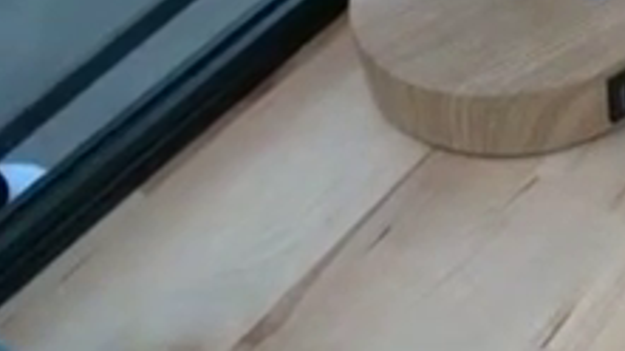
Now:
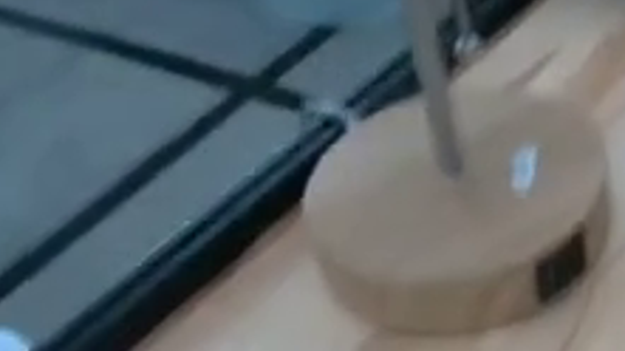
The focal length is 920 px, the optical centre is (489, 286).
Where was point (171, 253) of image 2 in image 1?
[205, 62]
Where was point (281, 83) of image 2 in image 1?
out of view
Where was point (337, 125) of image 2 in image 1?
out of view
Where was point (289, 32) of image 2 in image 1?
out of view
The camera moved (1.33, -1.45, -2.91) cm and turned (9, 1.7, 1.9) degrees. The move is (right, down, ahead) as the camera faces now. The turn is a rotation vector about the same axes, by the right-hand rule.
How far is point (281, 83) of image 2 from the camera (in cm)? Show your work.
Match in image 1: out of view, so can't triangulate
Depth: about 217.7 cm
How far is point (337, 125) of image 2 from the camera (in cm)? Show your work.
Match in image 1: out of view, so can't triangulate
Depth: about 48.1 cm
